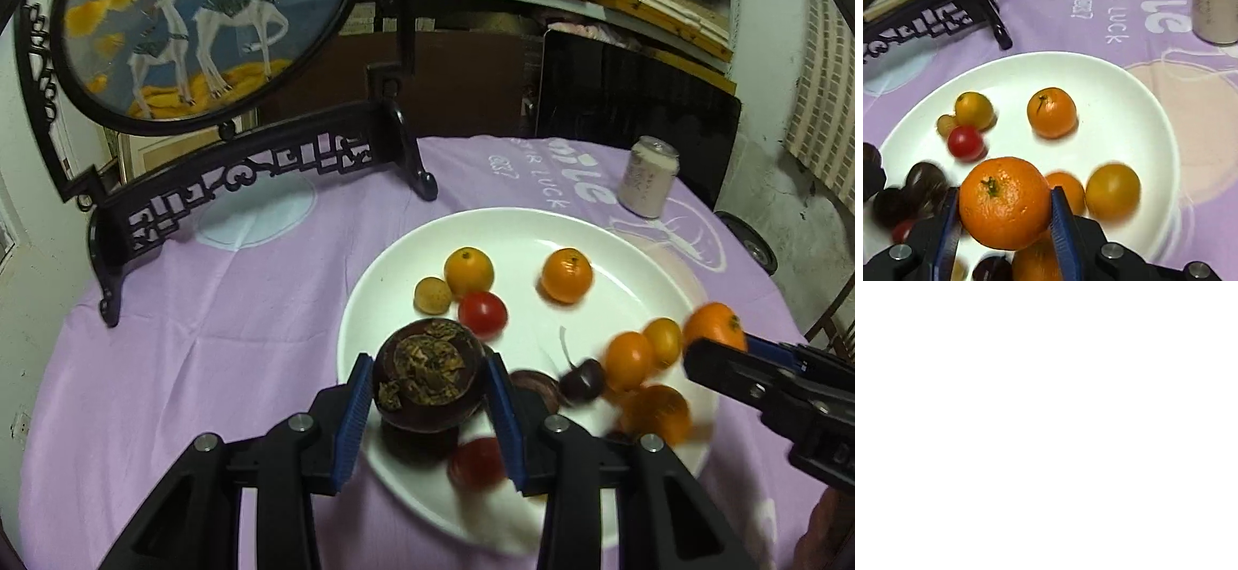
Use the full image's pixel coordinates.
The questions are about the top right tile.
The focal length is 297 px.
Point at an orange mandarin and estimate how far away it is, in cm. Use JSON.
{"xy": [1005, 201], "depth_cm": 10.4}
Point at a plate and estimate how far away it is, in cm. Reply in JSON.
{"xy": [1132, 105], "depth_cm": 21.8}
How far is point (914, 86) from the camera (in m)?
0.404
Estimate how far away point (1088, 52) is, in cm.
31.8
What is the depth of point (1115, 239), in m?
0.170
